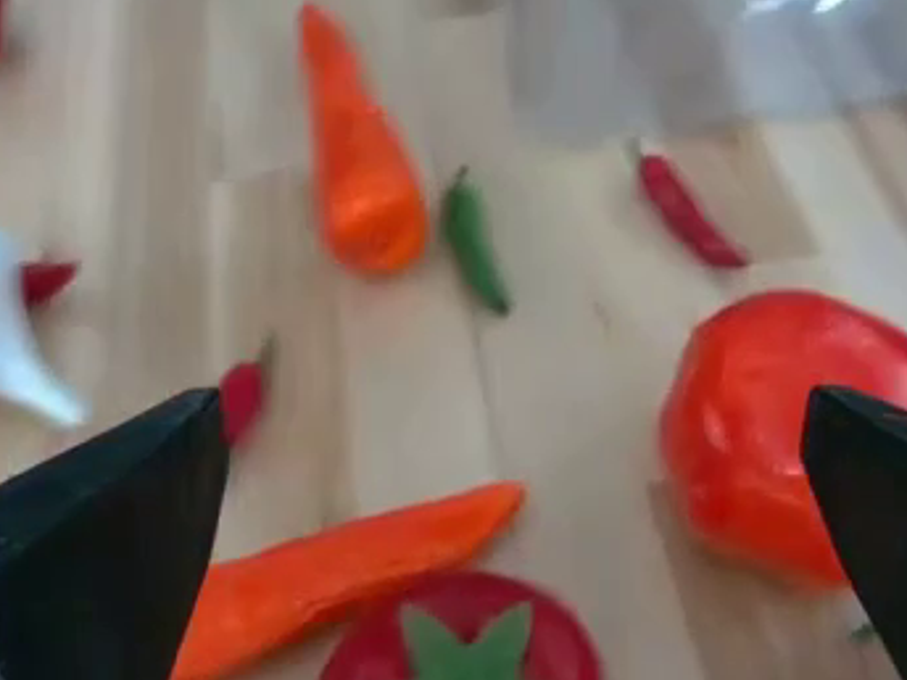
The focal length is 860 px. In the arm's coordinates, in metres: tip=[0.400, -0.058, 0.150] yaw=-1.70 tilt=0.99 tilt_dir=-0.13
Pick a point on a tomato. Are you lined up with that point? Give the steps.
Tomato: at (462, 670)
Where the gripper would land, going straight down: (487, 623)
Offset right in the image ≈ -0.005 m
Offset up in the image ≈ -0.009 m
Image right, in the arm's axes = (cos(yaw), sin(yaw)) = (cos(-1.70), sin(-1.70)) = (-0.129, -0.992)
Image up, in the arm's axes = (-sin(yaw), cos(yaw)) = (0.992, -0.129)
Move = offset right × image right + offset up × image up = -0.005 × (-0.129, -0.992) + (-0.009) × (0.992, -0.129) = (-0.008, 0.006) m
Goal = tip + move = (0.400, -0.058) + (-0.008, 0.006) = (0.392, -0.052) m
Distance to move = √((-0.008)² + 0.006²) = 0.010 m
Lined up (within 0.02 m)? 0.010 < 0.02, so yes
